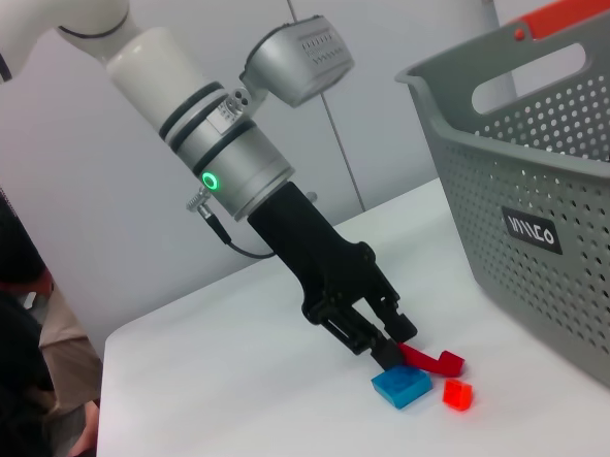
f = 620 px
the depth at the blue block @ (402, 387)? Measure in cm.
44.7 cm or so.
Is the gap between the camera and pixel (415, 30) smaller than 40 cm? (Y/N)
N
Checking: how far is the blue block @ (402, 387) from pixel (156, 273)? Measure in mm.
443 mm or so.
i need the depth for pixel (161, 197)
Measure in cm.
Estimated at 78.0 cm.
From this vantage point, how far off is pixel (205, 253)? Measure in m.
Its depth is about 0.813 m.
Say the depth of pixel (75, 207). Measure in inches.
Pixel (75, 207) sits about 29.7 in away.
